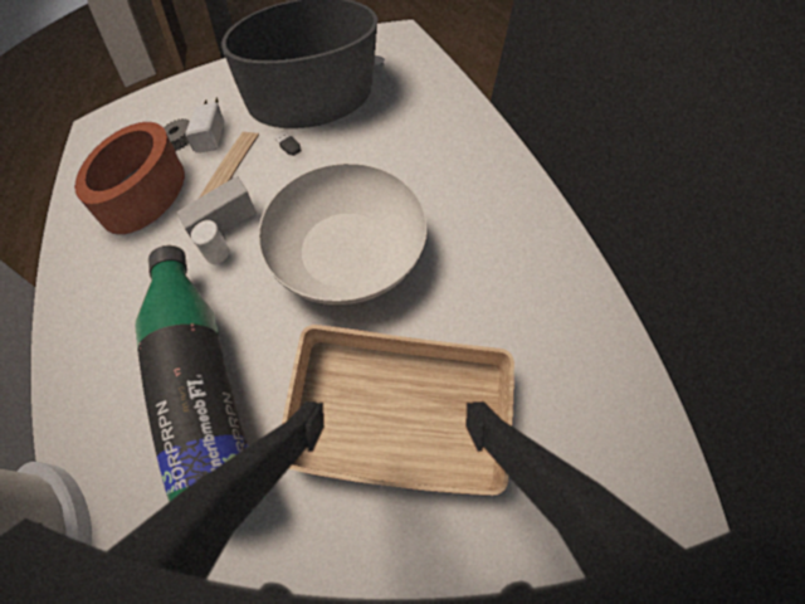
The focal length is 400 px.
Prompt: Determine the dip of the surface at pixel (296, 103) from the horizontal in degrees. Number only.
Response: 85

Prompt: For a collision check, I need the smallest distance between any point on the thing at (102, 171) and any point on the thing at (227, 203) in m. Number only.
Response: 0.04

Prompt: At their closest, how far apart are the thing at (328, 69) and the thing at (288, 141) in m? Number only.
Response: 0.01

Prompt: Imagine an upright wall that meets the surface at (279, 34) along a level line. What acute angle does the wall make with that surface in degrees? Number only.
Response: 5

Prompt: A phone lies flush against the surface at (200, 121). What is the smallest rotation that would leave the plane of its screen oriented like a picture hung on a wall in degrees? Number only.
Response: 89

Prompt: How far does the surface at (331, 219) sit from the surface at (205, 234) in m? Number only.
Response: 0.10

